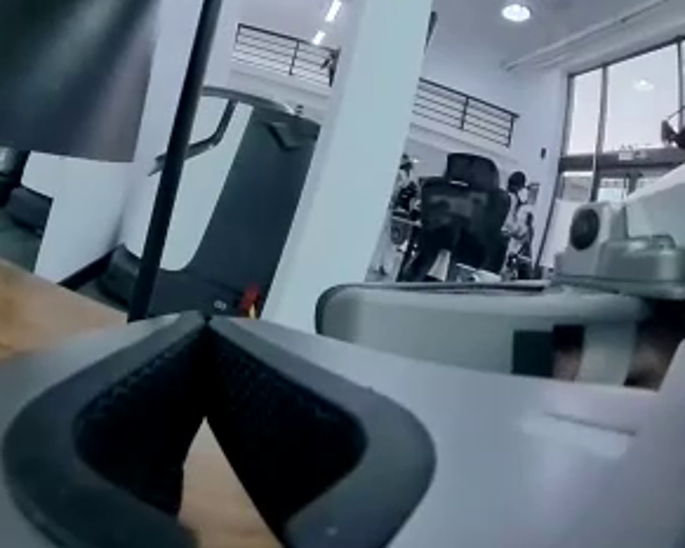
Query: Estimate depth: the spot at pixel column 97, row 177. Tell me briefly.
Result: 114.3 cm or so.
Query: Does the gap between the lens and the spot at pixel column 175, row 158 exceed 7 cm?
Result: yes
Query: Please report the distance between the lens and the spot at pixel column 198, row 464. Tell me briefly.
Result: The depth is 38.1 cm.
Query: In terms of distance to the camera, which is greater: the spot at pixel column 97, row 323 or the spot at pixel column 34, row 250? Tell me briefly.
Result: The spot at pixel column 34, row 250 is deeper.
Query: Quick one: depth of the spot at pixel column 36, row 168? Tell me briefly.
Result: 150.5 cm.
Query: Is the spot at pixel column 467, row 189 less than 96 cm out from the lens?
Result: no
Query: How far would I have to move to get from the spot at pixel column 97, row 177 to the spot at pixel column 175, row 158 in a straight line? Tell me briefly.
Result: It's about 133.3 cm.
